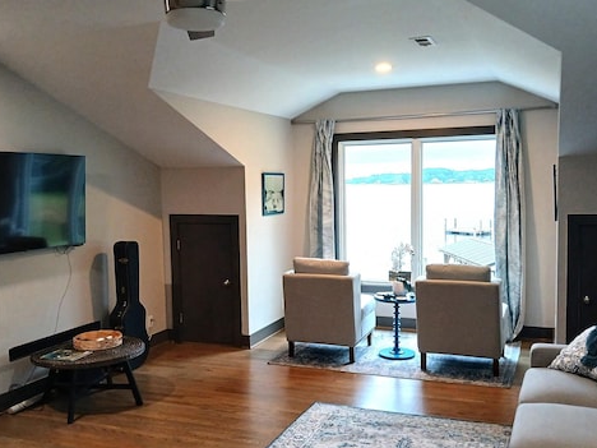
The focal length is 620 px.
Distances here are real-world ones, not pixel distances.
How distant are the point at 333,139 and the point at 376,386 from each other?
10.2ft

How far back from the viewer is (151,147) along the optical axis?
5.81 m

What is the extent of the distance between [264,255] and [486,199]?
2454 millimetres

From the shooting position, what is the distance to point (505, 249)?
6.26 metres

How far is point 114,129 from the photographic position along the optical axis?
547cm

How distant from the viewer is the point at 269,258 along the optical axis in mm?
6614

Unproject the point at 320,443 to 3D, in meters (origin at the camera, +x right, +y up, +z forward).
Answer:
(0.14, -1.38, 3.87)

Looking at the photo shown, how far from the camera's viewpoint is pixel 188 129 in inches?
209

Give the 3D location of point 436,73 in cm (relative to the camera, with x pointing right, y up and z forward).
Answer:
(130, 141, 577)

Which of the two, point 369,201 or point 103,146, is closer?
point 103,146

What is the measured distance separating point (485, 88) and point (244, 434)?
4.25 meters

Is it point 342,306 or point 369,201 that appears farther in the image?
point 369,201

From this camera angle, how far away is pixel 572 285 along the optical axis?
513 centimetres

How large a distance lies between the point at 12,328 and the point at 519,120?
5.02 metres

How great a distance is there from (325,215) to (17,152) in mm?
3527

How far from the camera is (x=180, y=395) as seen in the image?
15.8 feet

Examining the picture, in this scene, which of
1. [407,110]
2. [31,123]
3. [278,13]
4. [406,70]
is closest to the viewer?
[278,13]

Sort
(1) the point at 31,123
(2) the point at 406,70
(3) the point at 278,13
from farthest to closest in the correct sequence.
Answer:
(2) the point at 406,70
(1) the point at 31,123
(3) the point at 278,13

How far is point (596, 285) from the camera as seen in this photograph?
508 cm

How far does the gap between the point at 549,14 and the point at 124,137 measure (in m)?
3.73

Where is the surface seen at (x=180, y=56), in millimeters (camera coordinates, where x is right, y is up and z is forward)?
(-837, 1186, 4382)

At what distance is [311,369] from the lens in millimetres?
5416

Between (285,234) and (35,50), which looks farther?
(285,234)
